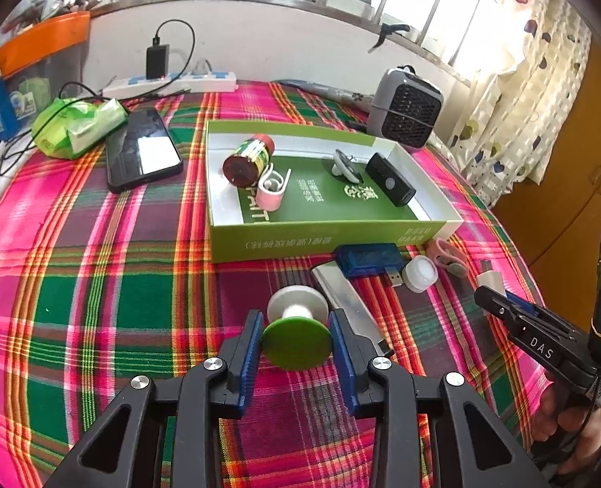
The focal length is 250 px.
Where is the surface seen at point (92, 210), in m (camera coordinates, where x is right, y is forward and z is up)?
(-0.171, 0.150, 0.029)

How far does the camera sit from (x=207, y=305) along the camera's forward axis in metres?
0.135

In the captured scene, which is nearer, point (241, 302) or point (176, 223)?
point (241, 302)

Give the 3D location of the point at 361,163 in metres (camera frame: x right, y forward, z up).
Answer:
(0.075, 0.288, 0.099)

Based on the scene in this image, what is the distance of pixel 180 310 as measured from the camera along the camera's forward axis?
0.421ft

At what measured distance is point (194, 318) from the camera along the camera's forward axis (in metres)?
0.128

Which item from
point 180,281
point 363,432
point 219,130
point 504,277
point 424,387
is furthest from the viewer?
point 504,277

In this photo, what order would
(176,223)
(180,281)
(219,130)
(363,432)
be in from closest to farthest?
(363,432) < (180,281) < (176,223) < (219,130)

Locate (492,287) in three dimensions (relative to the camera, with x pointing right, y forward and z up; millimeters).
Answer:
(175, 174, -37)

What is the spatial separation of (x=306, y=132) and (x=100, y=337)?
26.0 cm

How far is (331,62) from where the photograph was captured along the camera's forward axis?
458 mm

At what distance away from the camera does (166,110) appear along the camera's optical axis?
0.915 ft

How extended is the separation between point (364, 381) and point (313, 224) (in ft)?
0.322

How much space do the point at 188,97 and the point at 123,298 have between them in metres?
0.349

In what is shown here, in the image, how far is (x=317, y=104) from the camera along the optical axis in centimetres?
42.5

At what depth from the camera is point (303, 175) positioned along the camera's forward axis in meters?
0.238

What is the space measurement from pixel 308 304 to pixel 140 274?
10.7cm

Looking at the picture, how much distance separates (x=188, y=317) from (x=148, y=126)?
23.5 cm

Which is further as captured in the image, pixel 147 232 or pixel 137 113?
pixel 137 113

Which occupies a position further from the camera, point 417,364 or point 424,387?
point 417,364

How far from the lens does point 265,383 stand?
0.116 meters

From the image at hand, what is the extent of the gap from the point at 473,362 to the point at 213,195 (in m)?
0.259

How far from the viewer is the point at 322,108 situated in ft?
1.340
